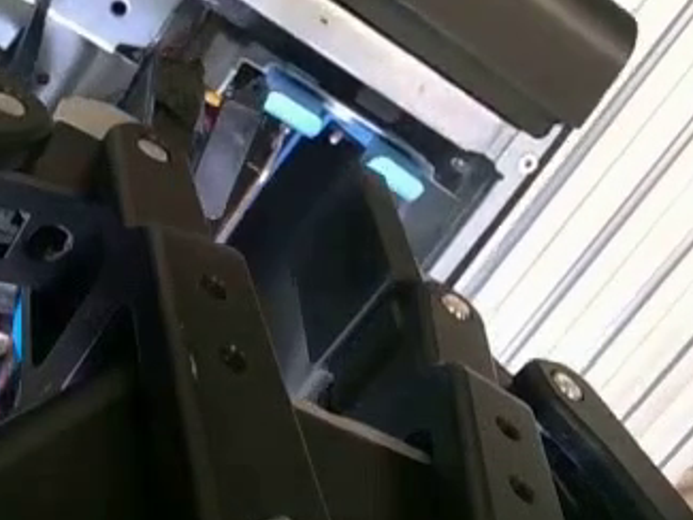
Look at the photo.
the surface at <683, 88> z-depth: 40.0 cm.
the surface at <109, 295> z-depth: 9.4 cm.
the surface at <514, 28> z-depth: 19.2 cm.
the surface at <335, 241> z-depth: 14.3 cm.
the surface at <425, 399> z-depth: 10.5 cm.
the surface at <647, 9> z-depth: 38.1 cm.
